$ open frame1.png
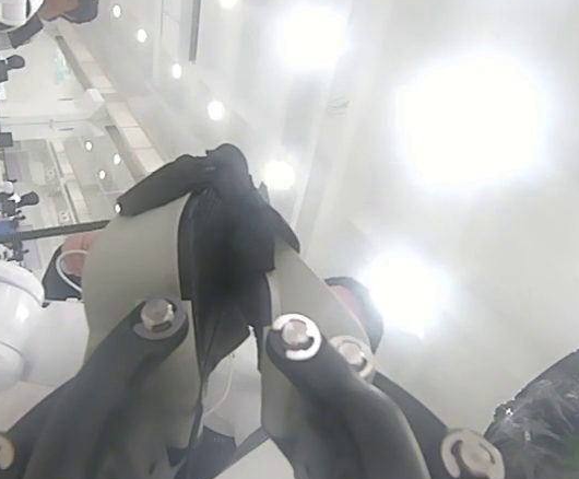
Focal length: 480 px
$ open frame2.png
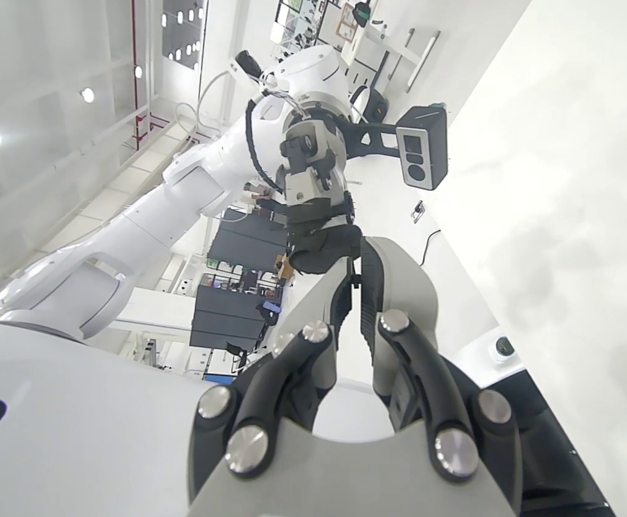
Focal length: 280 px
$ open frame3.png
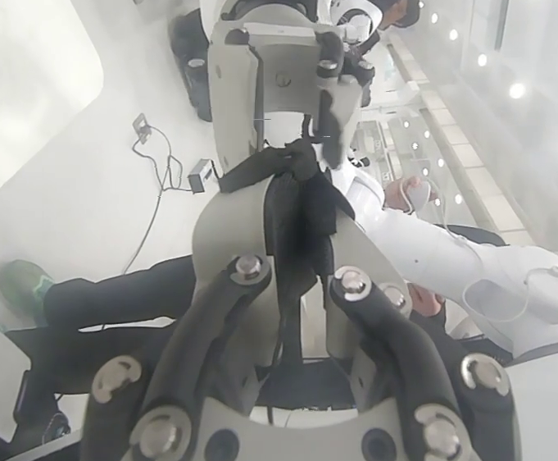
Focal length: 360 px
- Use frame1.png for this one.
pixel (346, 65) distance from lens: 4.63 m
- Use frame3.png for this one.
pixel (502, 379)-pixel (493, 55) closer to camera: Pixel (502, 379)
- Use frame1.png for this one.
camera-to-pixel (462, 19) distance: 3.88 m
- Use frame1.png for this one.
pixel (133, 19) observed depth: 6.70 m
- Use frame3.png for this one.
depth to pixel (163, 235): 1.98 m
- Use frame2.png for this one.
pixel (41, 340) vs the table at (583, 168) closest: The table at (583, 168)
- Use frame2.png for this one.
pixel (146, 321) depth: 5.45 m
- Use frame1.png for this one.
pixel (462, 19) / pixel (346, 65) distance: 1.11 m
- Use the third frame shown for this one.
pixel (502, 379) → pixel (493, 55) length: 6.52 m
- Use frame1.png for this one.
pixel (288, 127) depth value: 5.25 m
